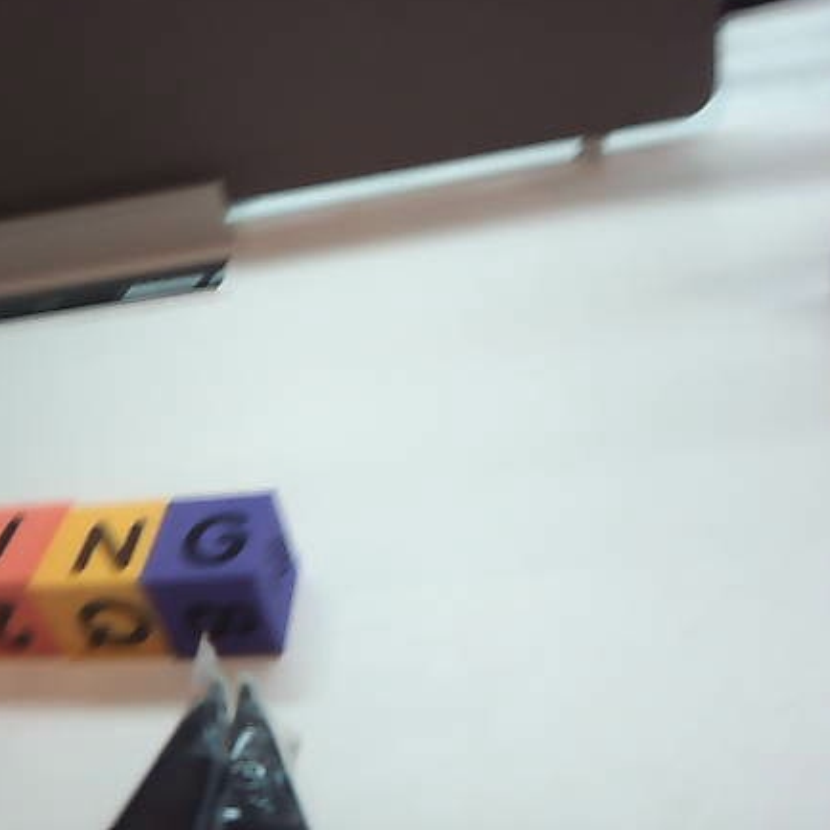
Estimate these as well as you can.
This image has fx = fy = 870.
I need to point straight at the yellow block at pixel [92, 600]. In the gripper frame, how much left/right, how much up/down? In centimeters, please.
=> 8.7 centimeters left, 19.5 centimeters down
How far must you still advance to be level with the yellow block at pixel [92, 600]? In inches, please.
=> About 7.8 inches
